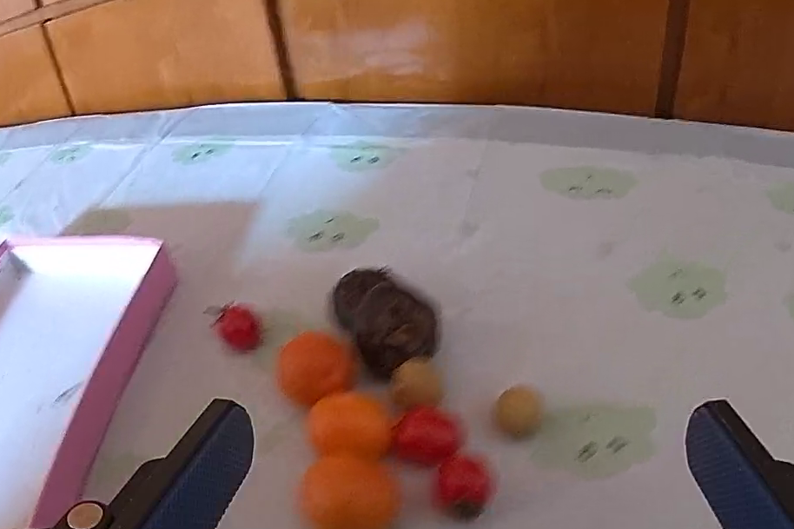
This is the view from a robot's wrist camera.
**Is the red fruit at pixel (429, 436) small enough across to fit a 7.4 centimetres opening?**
Yes

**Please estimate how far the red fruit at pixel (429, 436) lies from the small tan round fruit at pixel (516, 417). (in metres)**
0.04 metres

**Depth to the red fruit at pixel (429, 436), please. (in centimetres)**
23 centimetres

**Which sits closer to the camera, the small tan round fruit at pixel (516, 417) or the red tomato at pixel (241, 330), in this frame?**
The small tan round fruit

